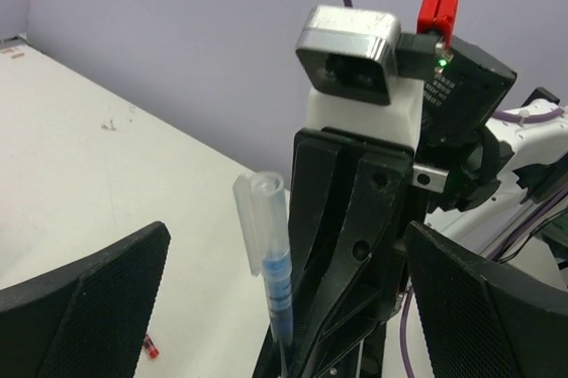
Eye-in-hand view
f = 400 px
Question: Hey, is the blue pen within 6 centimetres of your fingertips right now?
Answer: yes

